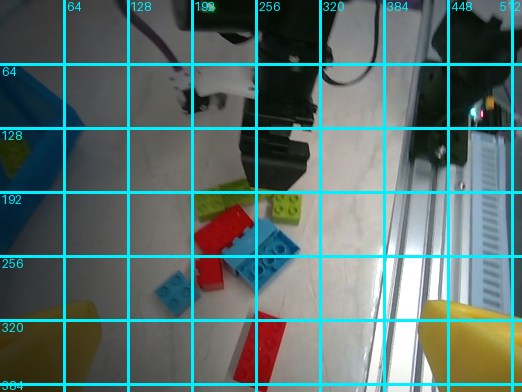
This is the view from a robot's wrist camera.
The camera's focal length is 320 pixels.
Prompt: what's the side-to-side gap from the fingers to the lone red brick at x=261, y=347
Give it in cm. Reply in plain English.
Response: Roughly 0.4 cm to the right for the lone red brick at x=261, y=347.

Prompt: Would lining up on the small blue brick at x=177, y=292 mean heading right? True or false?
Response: false

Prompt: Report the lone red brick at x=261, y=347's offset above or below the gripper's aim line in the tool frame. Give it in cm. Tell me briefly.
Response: Around 17.9 cm down, I think.

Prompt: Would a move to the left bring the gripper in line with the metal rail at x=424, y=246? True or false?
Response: false

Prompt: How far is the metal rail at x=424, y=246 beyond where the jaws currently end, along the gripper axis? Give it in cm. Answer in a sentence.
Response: The metal rail at x=424, y=246 is 23.2 cm ahead.

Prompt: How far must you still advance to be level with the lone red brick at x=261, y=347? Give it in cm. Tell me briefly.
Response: Still 13.4 cm.

